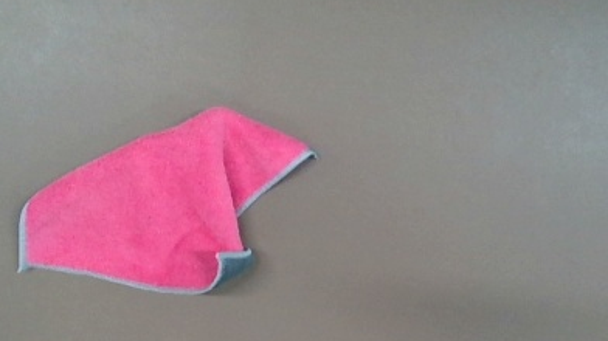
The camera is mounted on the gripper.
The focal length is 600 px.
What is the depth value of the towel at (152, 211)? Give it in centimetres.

55.7

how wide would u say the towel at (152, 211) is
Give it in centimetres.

15.5

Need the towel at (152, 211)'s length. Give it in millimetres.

260

